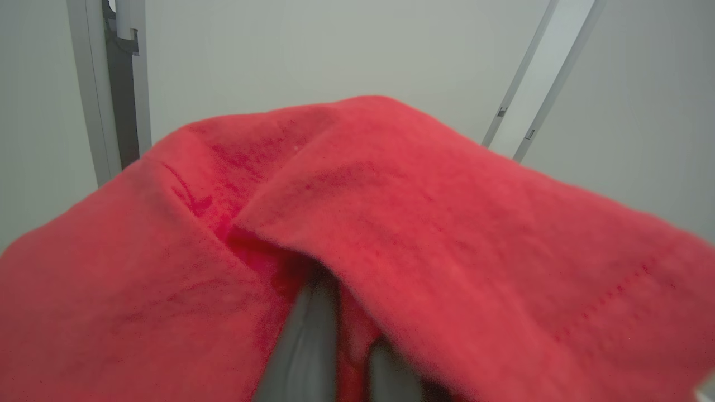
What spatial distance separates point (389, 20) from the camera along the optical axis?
0.591 metres

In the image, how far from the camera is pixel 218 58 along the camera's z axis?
0.437 meters

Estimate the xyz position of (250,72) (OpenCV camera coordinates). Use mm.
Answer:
(-187, -225, 479)

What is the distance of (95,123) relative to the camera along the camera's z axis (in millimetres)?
381

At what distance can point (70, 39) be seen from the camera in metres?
0.320

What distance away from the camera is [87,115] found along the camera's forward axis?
1.219 feet

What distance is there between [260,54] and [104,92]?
23.9 centimetres

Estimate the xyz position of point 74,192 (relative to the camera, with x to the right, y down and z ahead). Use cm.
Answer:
(-44.0, -0.9, 40.5)

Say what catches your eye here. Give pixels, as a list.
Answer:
- plain red garment [391, 213]

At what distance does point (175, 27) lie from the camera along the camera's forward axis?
0.382 meters

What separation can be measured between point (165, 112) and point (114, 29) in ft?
0.410

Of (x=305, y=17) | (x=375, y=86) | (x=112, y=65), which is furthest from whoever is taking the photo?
(x=375, y=86)

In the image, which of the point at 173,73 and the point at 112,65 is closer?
the point at 112,65

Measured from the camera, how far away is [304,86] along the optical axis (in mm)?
557

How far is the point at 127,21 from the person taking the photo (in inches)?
13.63

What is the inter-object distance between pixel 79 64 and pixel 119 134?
10.7cm

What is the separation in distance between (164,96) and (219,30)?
0.445ft

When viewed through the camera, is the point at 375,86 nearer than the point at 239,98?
No
